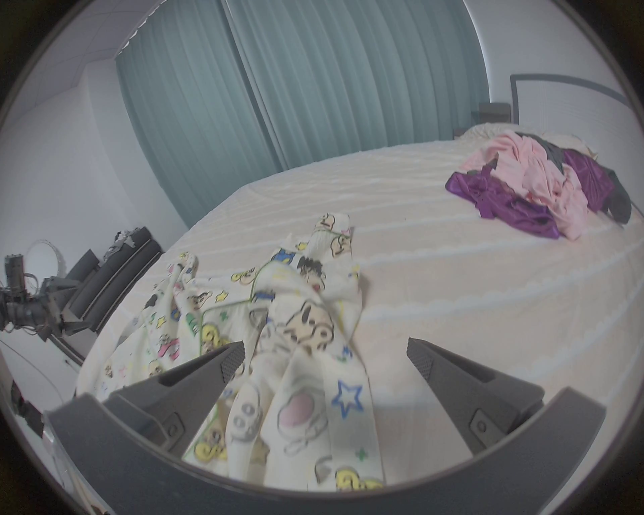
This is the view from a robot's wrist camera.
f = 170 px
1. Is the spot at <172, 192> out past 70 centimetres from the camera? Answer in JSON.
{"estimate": true}
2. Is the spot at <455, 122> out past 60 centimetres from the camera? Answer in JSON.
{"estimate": true}
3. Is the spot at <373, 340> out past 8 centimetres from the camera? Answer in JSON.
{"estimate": true}
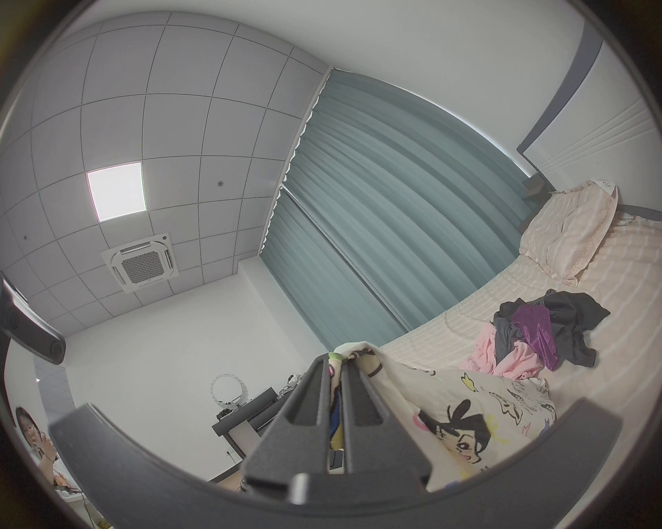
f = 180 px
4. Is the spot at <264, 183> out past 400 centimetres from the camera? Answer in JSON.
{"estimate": false}
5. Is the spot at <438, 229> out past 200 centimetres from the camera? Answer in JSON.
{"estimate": false}
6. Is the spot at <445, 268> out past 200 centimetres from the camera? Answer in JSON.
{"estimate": false}
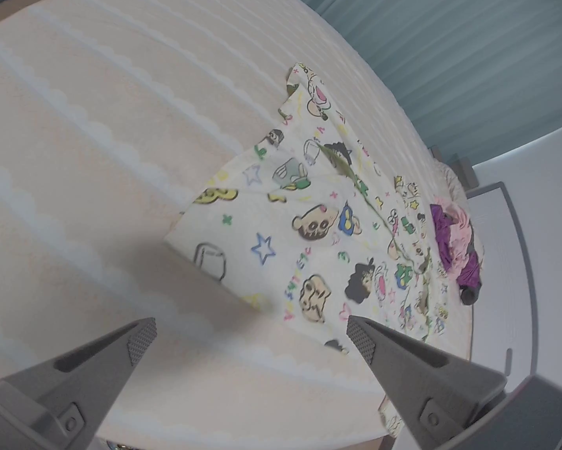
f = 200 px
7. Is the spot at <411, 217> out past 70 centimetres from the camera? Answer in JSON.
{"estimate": false}
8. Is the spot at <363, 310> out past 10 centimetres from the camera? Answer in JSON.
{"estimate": true}
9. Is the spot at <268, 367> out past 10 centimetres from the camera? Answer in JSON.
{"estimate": true}
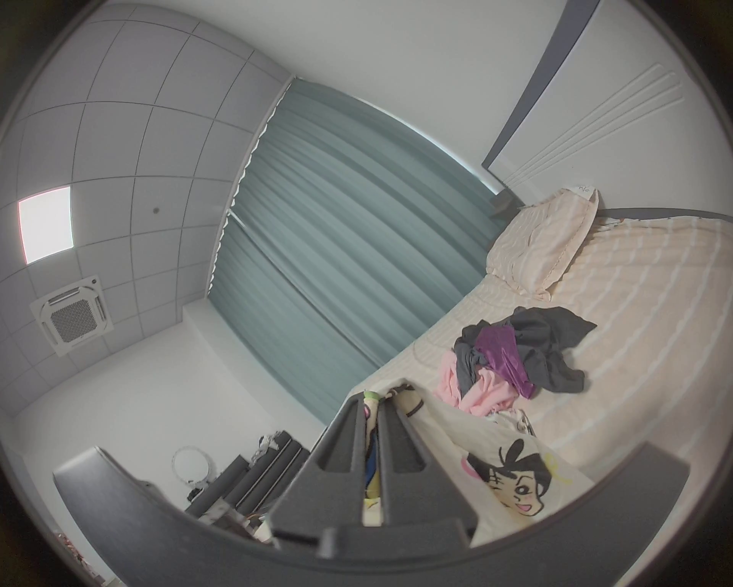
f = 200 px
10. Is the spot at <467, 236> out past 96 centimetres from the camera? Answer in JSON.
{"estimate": true}
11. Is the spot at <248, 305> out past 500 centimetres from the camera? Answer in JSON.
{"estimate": false}
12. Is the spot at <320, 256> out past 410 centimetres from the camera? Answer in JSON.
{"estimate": false}
